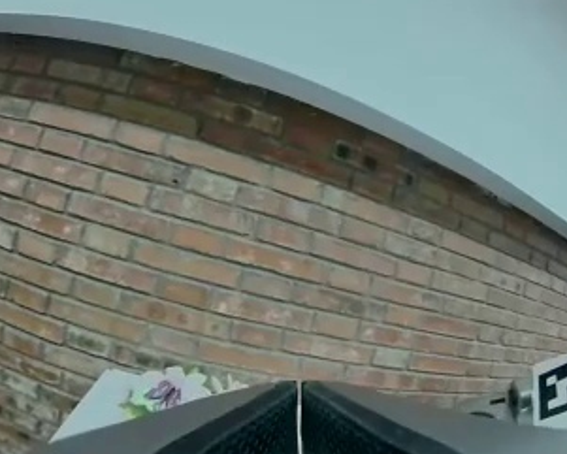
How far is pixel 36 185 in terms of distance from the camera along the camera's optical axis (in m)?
0.520

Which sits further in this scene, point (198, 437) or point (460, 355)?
point (460, 355)

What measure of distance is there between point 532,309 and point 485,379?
1.010ft

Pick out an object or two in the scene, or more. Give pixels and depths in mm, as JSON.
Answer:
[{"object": "brick wall", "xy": [157, 217], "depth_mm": 573}]

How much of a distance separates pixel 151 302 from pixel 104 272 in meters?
0.121

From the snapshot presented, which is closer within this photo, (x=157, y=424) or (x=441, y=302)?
(x=157, y=424)

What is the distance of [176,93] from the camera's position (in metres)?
0.584

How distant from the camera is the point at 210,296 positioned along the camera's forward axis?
0.590 metres

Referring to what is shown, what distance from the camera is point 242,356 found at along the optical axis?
1.964 feet

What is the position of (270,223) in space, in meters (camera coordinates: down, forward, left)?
(-0.008, 0.619, 0.029)

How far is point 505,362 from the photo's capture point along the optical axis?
0.760m

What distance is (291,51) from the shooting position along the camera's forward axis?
491 millimetres

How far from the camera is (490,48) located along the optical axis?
600 millimetres

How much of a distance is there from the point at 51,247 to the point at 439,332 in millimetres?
993

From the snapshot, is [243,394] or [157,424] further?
[243,394]

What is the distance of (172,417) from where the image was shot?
7.3cm

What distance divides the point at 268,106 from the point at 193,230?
0.324 meters

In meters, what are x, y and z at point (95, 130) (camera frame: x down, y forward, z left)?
(-0.215, 0.549, 0.411)
